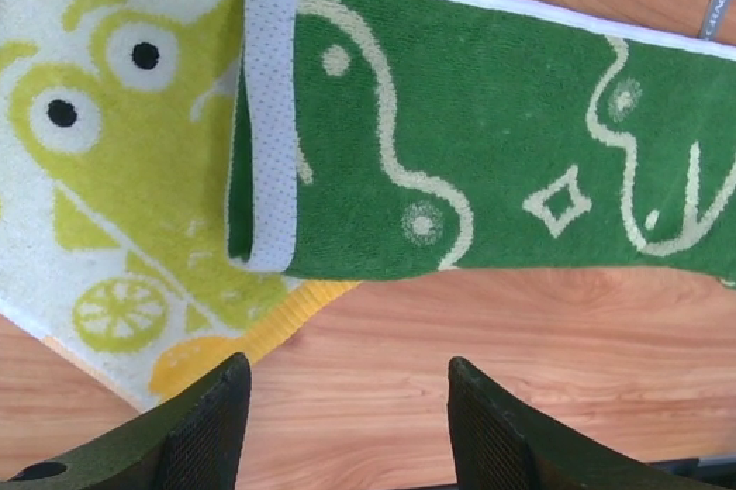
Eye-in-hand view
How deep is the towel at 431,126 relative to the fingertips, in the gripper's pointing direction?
It's 124 mm.
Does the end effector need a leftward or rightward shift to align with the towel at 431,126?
Right.
